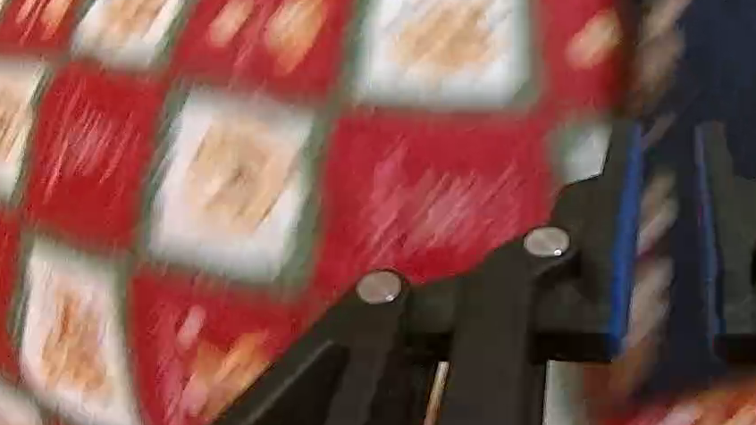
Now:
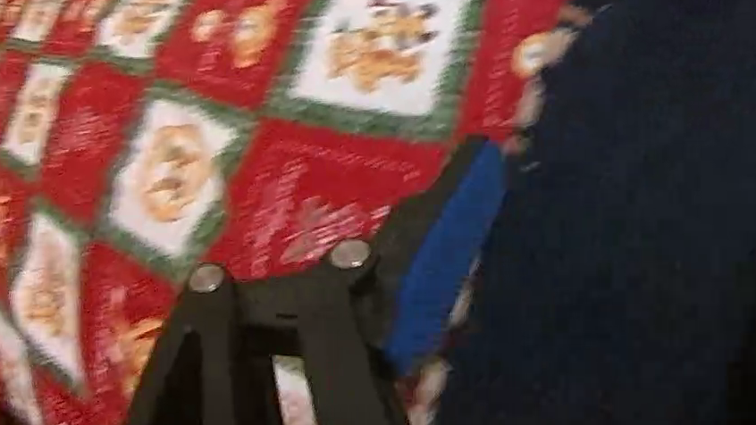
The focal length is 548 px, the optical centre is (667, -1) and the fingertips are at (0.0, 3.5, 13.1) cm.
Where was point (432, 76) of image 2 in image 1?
[507, 61]
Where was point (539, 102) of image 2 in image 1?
[662, 90]
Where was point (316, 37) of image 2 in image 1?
[374, 29]
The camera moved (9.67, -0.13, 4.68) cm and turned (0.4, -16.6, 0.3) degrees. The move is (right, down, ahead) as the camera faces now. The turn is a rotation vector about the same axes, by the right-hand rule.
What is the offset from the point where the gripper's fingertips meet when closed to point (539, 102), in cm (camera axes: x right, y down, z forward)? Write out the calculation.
Match in image 1: (662, 90)
Lens distortion: small
With the camera's turn undone = (662, 90) rotated by (-0.4, 16.6, -0.3) degrees = (826, 97)
Parallax in x = 826 - 539 = 287 px
Pixels from centre = 826 - 667 = 159 px
Depth = (focal length * move right - pixels from centre * move ahead) / parallax = (548 * 9.67 - 159 * 4.68) / 287 = (5299.16 - 744.12) / 287 = 4555.04 / 287 = 15.9 cm
Right of the camera = (x - centre x) * depth / focal length = (539 - 667) * 15.9 / 548 = -3.7 cm
Down from the camera = (y - centre y) * depth / focal length = (102 - (-1)) * 15.9 / 548 = 3.0 cm
Offset = (right, down, depth) - fingertips = (-3.7, 3.0, 15.9) - (0.0, 3.5, 13.1) = (-3.7, -0.5, 2.8) cm
Would closing now pinch that exact spot? no
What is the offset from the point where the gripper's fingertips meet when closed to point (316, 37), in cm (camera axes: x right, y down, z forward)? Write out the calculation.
Match in image 1: (374, 29)
Lens distortion: too large to triangulate
Depth ~ 21.8 cm
Right of the camera ~ -16.4 cm
Down from the camera ~ 1.8 cm
Offset = (right, down, depth) - fingertips = (-16.4, 1.8, 21.8) - (0.0, 3.5, 13.1) = (-16.4, -1.7, 8.7) cm
Would closing now pinch that exact spot? no
